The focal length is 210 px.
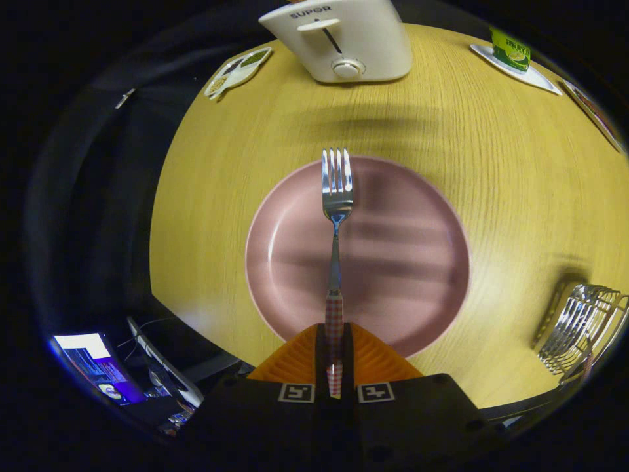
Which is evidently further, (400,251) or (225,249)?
(225,249)

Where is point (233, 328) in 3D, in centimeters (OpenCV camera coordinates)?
(-11.8, 14.6, 26.3)

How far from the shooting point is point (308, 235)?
20.4cm

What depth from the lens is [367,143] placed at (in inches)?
7.52

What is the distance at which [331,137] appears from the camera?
0.682 feet

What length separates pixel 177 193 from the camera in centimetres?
33.6

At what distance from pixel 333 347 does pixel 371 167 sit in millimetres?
163

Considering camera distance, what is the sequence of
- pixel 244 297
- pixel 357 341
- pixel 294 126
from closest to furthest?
pixel 357 341
pixel 294 126
pixel 244 297

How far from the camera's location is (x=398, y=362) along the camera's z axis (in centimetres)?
8.3

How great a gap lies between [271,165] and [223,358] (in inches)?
39.76

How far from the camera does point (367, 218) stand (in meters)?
0.182

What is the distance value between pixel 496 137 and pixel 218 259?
371 mm

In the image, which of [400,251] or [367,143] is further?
[367,143]

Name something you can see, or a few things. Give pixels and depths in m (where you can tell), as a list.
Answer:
- wooden table (521, 196)
- pink plate (410, 314): 0.162 m
- white toaster (341, 39)
- small green box (510, 52)
- wire cutlery holder (584, 324)
- fork (337, 196): 0.177 m

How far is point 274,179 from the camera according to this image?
236 millimetres

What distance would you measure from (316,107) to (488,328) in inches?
13.19

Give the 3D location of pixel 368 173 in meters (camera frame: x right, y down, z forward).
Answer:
(0.046, -0.064, 0.178)

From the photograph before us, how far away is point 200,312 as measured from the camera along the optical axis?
300mm
